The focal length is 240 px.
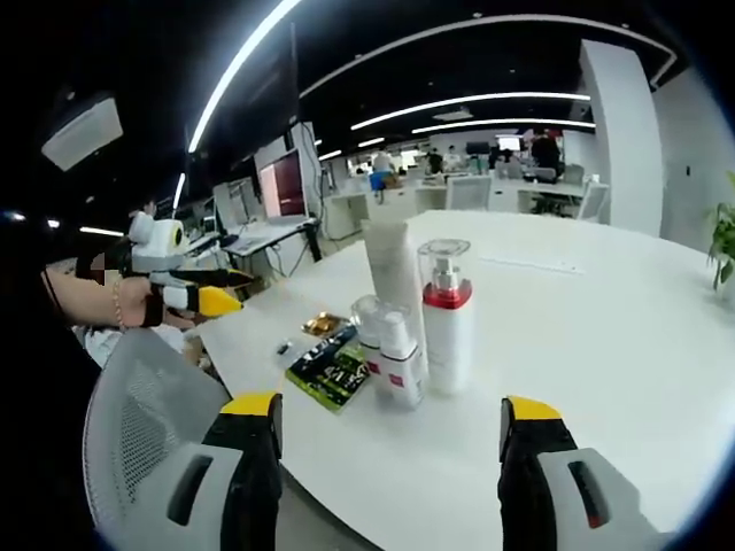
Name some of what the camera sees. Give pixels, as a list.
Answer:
- clear-capped bottle (368,325)

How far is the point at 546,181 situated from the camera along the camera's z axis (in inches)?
95.15

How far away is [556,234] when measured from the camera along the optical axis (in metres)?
0.649

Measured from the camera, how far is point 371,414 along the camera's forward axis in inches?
9.42

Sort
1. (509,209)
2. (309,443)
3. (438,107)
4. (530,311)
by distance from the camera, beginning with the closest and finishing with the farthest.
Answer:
(309,443) < (530,311) < (509,209) < (438,107)

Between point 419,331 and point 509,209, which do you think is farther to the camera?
point 509,209

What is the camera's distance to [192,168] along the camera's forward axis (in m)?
1.035

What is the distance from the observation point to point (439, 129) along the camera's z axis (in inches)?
183.36

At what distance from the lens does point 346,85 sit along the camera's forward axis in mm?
2976

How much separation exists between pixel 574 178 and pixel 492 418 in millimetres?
3901

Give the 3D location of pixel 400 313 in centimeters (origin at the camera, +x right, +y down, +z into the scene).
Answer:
(1.5, 2.4, 20.0)

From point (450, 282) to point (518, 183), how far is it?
2.991 metres

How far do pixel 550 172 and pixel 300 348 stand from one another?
3.585 meters

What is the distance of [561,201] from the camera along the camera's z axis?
7.775 ft

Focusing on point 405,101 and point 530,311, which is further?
point 405,101

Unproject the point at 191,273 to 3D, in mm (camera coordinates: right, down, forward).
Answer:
(-267, -16, 260)

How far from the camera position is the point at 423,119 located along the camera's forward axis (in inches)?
181.84

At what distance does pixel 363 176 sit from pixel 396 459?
3356 millimetres
